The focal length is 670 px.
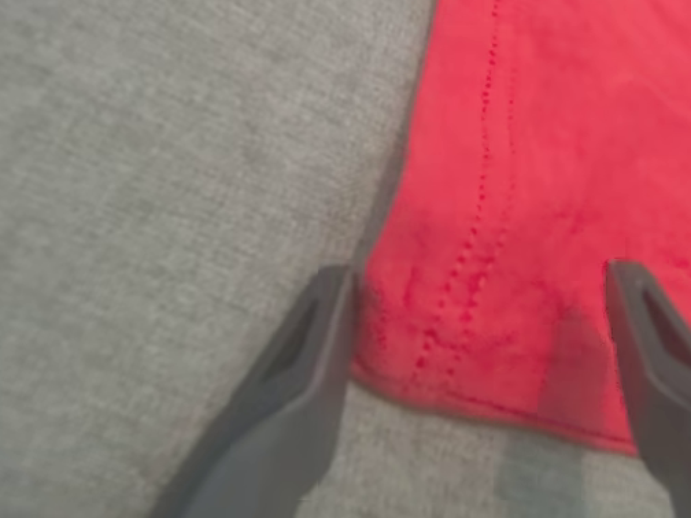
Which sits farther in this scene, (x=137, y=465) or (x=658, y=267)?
(x=658, y=267)

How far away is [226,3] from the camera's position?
11.8 centimetres

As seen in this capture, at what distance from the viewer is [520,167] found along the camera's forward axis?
116mm

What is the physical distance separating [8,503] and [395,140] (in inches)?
2.81

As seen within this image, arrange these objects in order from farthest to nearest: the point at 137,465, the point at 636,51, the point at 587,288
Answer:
the point at 636,51, the point at 587,288, the point at 137,465

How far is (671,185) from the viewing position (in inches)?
5.10

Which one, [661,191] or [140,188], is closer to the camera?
[140,188]

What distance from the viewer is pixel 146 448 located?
9.0 centimetres

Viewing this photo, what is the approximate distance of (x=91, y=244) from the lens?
0.318ft

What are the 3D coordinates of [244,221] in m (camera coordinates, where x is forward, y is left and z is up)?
(0.103, 0.014, 0.006)

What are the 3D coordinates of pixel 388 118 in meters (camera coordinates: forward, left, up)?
(0.117, -0.007, 0.024)

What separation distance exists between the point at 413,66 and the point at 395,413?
0.207 ft

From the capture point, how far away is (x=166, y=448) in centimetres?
9.0

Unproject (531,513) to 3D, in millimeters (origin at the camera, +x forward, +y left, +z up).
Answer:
(98, -26, -37)

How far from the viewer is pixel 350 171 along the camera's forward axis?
0.111 m

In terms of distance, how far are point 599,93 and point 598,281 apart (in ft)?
0.140

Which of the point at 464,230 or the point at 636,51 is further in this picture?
the point at 636,51

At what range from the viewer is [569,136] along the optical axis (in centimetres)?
12.5

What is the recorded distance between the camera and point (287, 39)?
11.9cm

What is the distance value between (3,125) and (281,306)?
0.146 ft

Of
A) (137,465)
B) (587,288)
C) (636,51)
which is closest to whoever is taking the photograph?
(137,465)

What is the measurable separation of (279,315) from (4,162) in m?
0.041
